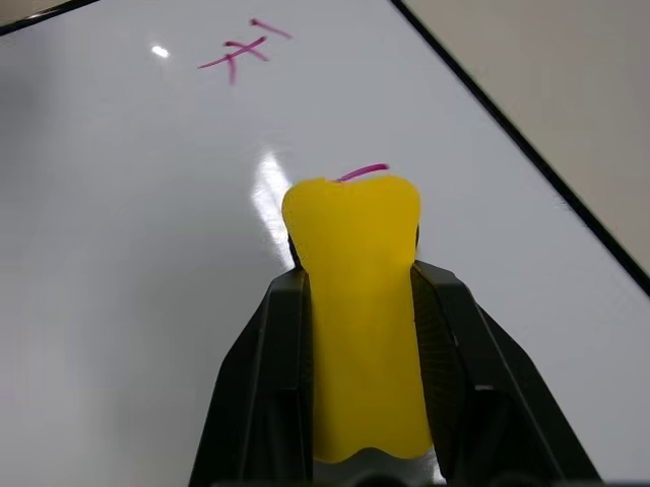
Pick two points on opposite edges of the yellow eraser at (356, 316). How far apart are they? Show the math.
Actual size ~ 6.2 cm
Edge pixels: (350, 182), (363, 448)
Size in pixels = sqrt((363 - 350)**2 + (448 - 182)**2) = 266 px
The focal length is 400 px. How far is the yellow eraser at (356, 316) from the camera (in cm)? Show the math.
Distance from the camera = focal length * actual size / size in pixels = 400 * 6.2 / 266 = 9.3 cm
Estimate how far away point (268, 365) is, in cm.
6.3
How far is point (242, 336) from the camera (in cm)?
7.3
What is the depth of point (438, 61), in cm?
15.7
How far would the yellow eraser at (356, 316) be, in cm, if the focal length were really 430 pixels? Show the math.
Distance from the camera = focal length * actual size / size in pixels = 430 * 6.2 / 266 = 10.0 cm
